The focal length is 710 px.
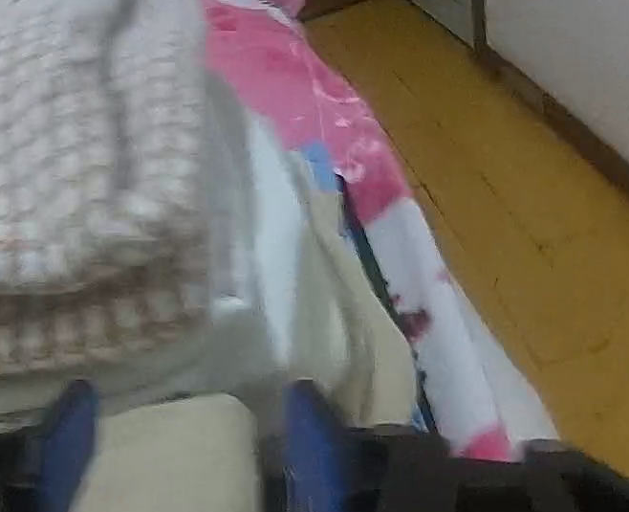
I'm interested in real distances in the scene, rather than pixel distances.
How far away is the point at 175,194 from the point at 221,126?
74 millimetres

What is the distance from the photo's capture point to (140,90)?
24.7cm

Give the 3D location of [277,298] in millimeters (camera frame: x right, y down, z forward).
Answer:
(-12, 14, 244)

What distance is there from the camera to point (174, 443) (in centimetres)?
20.4

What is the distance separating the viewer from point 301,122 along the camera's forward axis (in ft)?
2.10

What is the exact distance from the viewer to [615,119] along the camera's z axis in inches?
53.29

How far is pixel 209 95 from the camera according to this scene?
27.7 centimetres

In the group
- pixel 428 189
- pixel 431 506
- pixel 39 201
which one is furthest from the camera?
pixel 428 189

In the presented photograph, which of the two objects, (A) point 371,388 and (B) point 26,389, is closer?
(B) point 26,389

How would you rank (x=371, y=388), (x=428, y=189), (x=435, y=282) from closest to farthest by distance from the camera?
1. (x=371, y=388)
2. (x=435, y=282)
3. (x=428, y=189)

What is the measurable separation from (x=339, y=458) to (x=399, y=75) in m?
1.95

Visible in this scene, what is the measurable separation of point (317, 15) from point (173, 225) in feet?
7.49

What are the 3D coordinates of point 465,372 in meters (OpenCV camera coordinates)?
(0.073, 0.055, 0.336)

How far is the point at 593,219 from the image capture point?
1344 mm

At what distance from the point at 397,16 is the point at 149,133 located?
2248 mm

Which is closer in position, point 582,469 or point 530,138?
point 582,469

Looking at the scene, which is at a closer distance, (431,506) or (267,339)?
(431,506)

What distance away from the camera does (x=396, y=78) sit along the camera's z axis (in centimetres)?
192.8

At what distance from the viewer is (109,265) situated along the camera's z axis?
205mm

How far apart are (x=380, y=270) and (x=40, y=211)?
0.26m

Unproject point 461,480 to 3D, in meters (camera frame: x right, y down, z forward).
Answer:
(0.019, 0.028, 0.085)

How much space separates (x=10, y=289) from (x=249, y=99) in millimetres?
514

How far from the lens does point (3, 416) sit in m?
0.23
